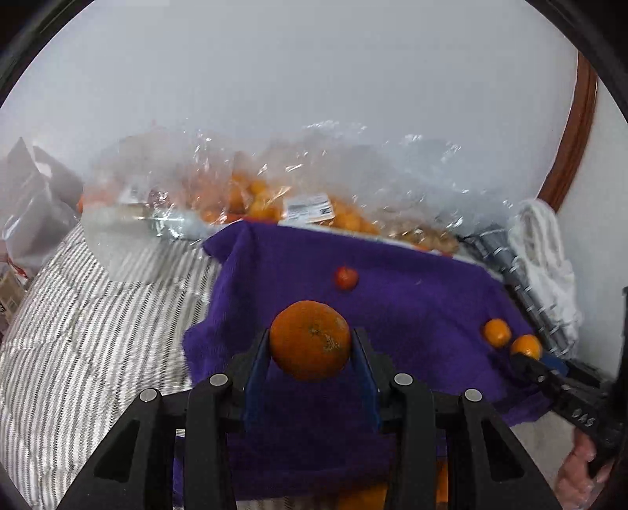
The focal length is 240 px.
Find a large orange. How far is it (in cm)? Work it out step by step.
Pixel: (310, 337)
Edges: (269, 340), (350, 340)
Apparent size = 350 - 269 = 81 px
Real size ≈ 3.8 cm
Depth = focal length · real size / apparent size = 240 · 3.8 / 81 = 11.3 cm
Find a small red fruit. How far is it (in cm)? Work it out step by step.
Pixel: (345, 277)
Edges: (334, 275), (357, 282)
Apparent size = √((357 - 334)² + (282 - 275)²) = 24 px
Real size ≈ 2.3 cm
Depth = focal length · real size / apparent size = 240 · 2.3 / 24 = 23.0 cm
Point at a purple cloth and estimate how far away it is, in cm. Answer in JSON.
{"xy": [422, 307], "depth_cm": 23.3}
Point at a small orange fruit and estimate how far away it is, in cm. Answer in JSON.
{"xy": [498, 335], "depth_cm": 19.7}
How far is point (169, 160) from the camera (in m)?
0.217
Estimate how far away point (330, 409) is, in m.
0.137
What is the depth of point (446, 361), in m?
0.185
